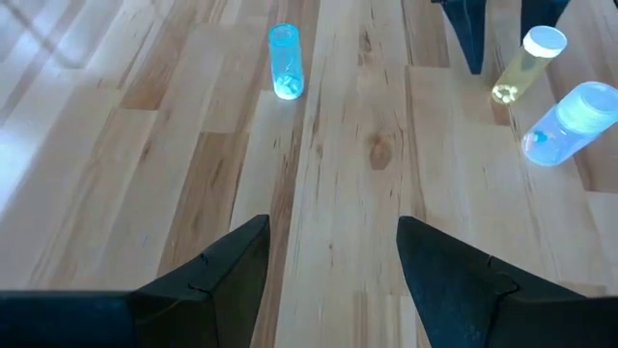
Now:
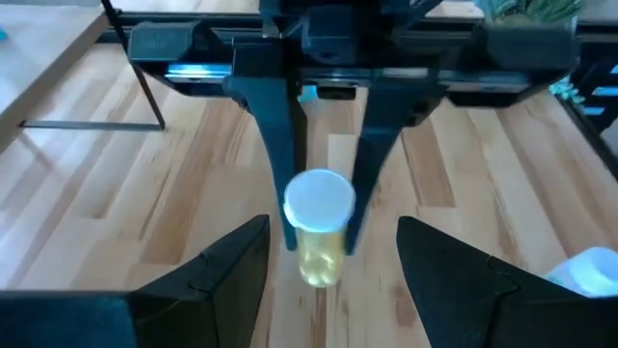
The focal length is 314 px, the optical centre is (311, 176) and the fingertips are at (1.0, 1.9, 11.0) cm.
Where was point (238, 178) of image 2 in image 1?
[221, 34]
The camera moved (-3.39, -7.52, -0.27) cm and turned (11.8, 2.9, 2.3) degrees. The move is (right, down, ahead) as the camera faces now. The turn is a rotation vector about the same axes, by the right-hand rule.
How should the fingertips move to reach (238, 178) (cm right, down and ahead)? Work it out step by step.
In image 1: (221, 34)
Lens distortion: small
Without the rotation = (221, 34) rotated by (-11.8, -2.9, -2.3) degrees = (206, 108)
Disparity in y = 108 - 178 = -70 px
Pixels from centre = 108 - 176 = -68 px
Depth = (focal length * move down - pixels from centre * move ahead) / disparity = (314 * (-7.52) - (-68) * (-0.27)) / (-70) = (-2361.28 - 18.36) / (-70) = -2379.64 / (-70) = 34.0 cm
Right of the camera = (x - centre x) * depth / focal length = (238 - 311) * 34.0 / 314 = -7.9 cm
Down from the camera = (y - centre y) * depth / focal length = (178 - 176) * 34.0 / 314 = 0.2 cm
From the fingertips = (right, down, depth) - fingertips = (-7.9, 0.2, 34.0) - (1.0, 1.9, 11.0) = (-8.9, -1.7, 23.0) cm
Is that point where the fingertips would close? no
